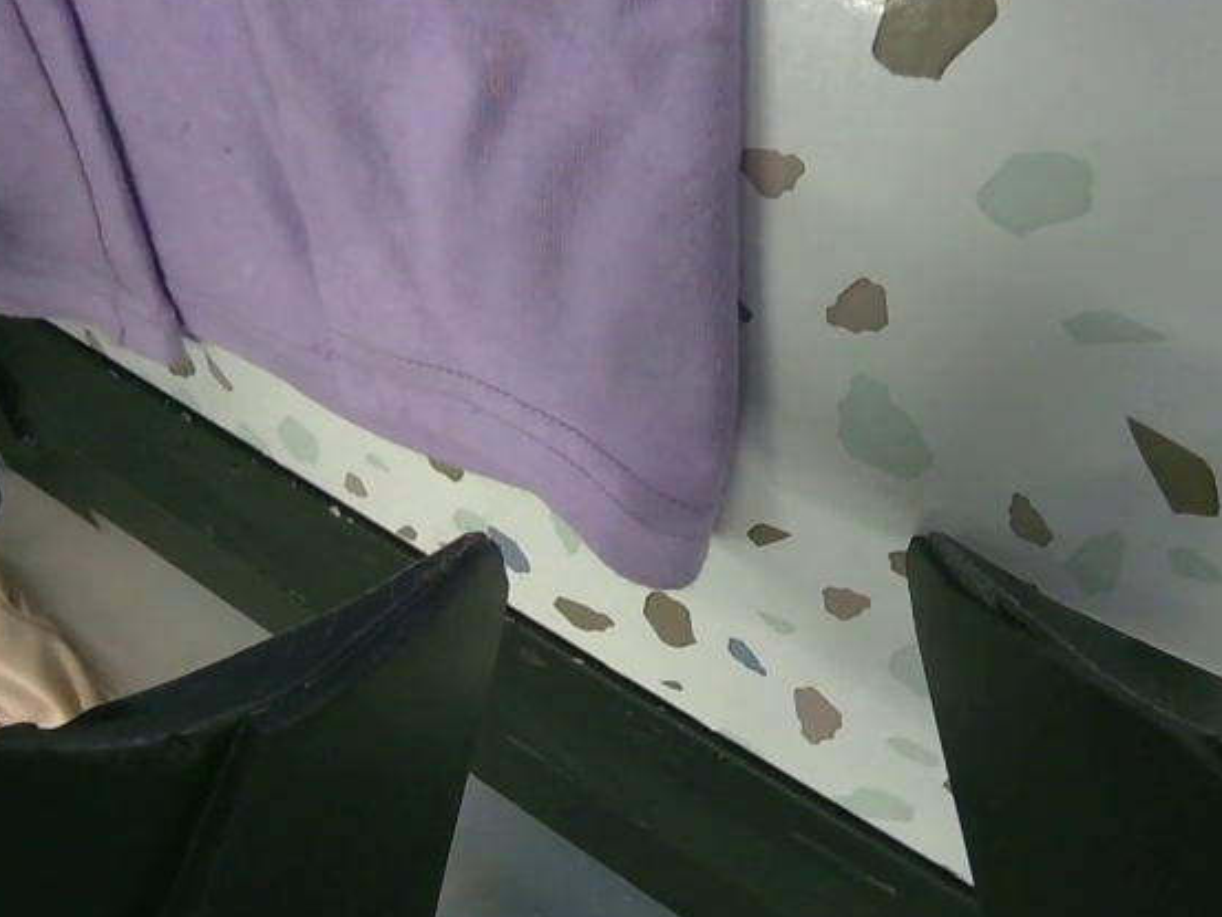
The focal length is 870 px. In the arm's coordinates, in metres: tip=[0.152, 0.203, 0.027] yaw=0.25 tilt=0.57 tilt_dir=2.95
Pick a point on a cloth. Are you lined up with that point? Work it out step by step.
Cloth: at (401, 151)
Spot straight below the gripper: (761, 478)
Offset right in the image ≈ -0.076 m
Offset up in the image ≈ 0.050 m
Image right, in the arm's axes = (cos(yaw), sin(yaw)) = (cos(0.25), sin(0.25)) = (0.969, 0.247)
Image up, in the arm's axes = (-sin(yaw), cos(yaw)) = (-0.247, 0.969)
Move = offset right × image right + offset up × image up = -0.076 × (0.969, 0.247) + 0.050 × (-0.247, 0.969) = (-0.086, 0.030) m
Goal = tip + move = (0.152, 0.203) + (-0.086, 0.030) = (0.066, 0.233) m
Distance to move = √((-0.086)² + 0.030²) = 0.091 m
Lined up (within 0.02 m)? 0.091 ≥ 0.02, so no
